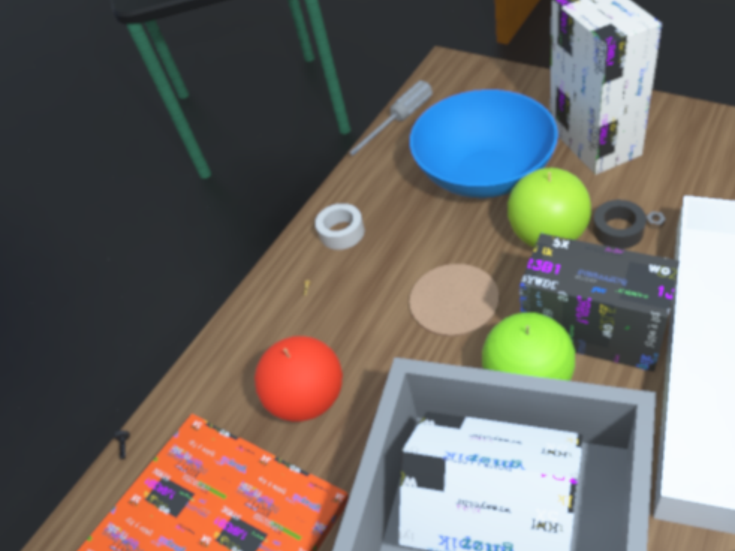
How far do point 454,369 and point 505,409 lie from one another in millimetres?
54

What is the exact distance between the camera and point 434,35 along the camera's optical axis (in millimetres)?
2208

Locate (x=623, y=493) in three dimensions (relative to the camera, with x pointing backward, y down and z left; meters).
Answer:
(-0.530, 0.168, -0.197)

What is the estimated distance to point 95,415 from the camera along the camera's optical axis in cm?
151.9

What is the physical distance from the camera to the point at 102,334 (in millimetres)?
1656

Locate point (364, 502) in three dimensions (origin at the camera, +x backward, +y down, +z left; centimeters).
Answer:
(-49.3, 15.5, 0.1)

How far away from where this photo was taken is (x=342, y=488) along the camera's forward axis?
0.58 metres

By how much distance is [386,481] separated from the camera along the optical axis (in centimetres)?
53.8

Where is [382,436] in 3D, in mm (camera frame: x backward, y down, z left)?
(-523, 117, -12)

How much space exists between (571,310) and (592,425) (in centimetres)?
9.7

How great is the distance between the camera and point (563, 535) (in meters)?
0.46

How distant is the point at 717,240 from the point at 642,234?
7.3cm

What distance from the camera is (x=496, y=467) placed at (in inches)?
18.30

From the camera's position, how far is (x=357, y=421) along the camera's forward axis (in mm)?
621

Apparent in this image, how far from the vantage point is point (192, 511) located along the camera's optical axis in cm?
58.2
